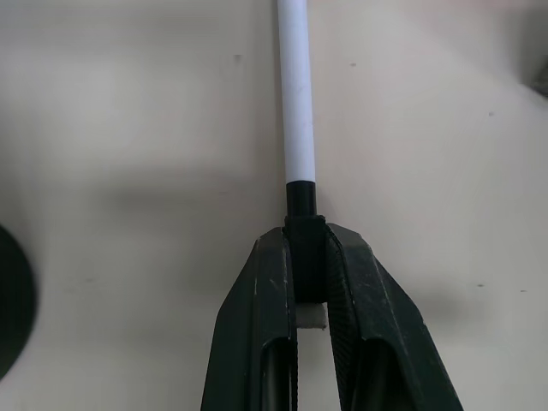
How far from the camera would you say point x=312, y=50 is?
=> The depth is 10.7 cm.
Tell me the distance between the camera and point x=153, y=18.
=> Roughly 10.8 cm from the viewpoint.
Report the depth value at point x=340, y=165.
=> It's 10.3 cm away.
What is the distance between the camera and point x=86, y=129?
=> It's 10.4 cm away.
What depth does the camera see point x=51, y=191 at?
=> I'd say 10.2 cm.
What is the distance between the camera and point x=441, y=298?
=> Its depth is about 10.0 cm.
